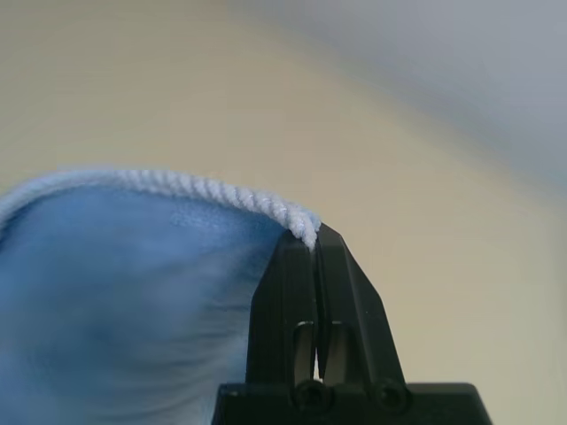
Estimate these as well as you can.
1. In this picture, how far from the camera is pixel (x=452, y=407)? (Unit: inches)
2.4 inches
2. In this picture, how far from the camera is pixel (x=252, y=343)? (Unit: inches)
3.0 inches
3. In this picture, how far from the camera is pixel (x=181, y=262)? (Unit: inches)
5.2 inches
